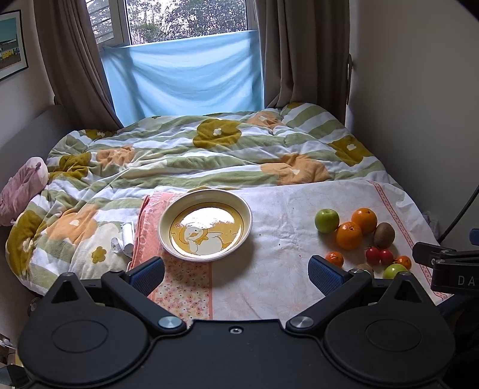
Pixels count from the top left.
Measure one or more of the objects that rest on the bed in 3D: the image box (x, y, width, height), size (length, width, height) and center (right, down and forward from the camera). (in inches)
- red fruit: [365, 247, 16, 18]; [1.2, 1.2, 0.9]; [10.4, 4.8, 14.9] in
- brown kiwi: [373, 222, 22, 27]; [2.0, 1.8, 1.6]; [12.0, 3.5, 15.7] in
- orange fruit: [336, 221, 27, 29]; [2.1, 1.7, 1.7]; [8.6, 3.4, 16.0] in
- orange fruit: [351, 208, 27, 27]; [2.2, 1.6, 1.9]; [10.6, 2.3, 16.9] in
- green apple: [315, 209, 24, 24]; [1.9, 1.4, 1.8]; [7.1, 2.4, 17.2] in
- yellow duck bowl: [158, 189, 94, 73]; [7.7, 6.8, 1.1]; [-2.9, 2.5, 18.5] in

